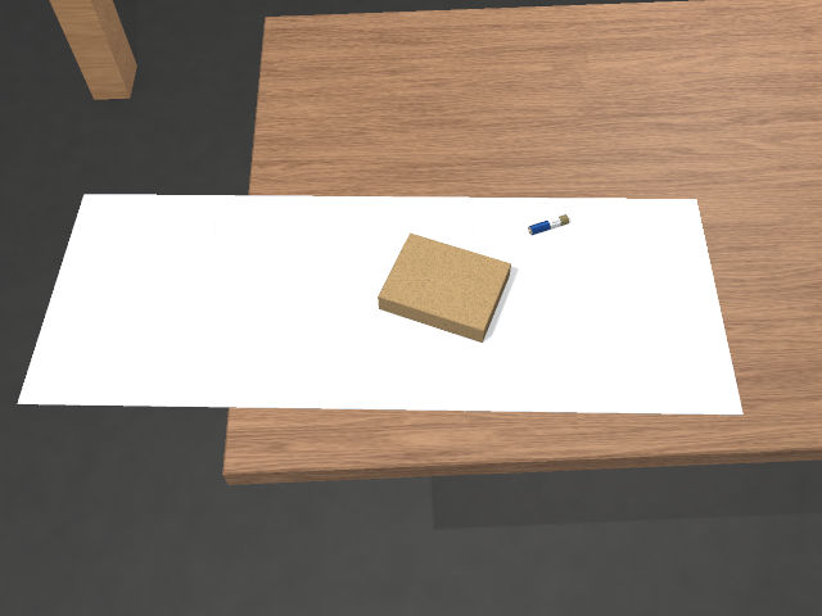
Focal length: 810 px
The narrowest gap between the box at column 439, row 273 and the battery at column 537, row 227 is 2.3 inches.
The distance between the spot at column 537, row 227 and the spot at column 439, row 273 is 4.9 inches.
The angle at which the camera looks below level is 57 degrees.
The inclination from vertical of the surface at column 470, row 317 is 89 degrees.
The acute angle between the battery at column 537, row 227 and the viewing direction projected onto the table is 70 degrees.
